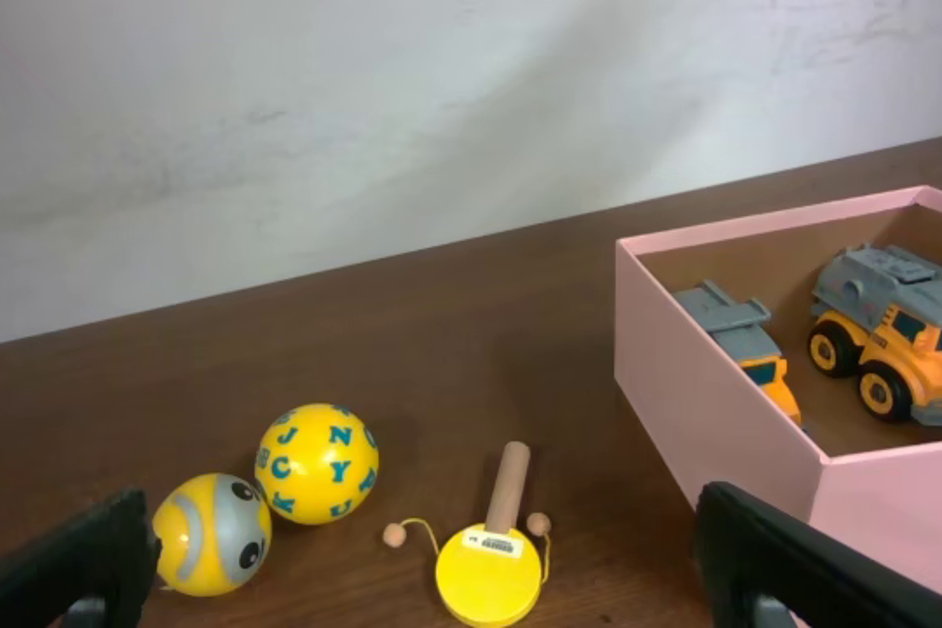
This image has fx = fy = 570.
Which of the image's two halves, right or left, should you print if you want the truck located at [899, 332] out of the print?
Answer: left
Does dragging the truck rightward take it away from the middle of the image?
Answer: yes
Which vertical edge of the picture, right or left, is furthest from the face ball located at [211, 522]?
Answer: right
